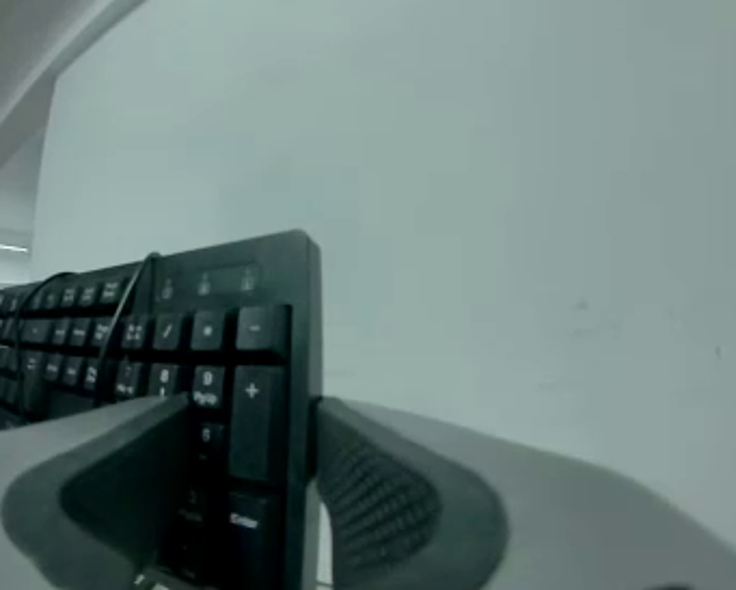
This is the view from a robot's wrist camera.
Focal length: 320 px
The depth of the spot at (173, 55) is 55.7 cm.
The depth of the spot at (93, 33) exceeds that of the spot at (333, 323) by 12.4 cm.
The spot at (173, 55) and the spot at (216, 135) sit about 31.7 cm from each other.
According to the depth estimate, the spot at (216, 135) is 53.5 cm from the camera.
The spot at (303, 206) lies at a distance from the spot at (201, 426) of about 44.3 cm.
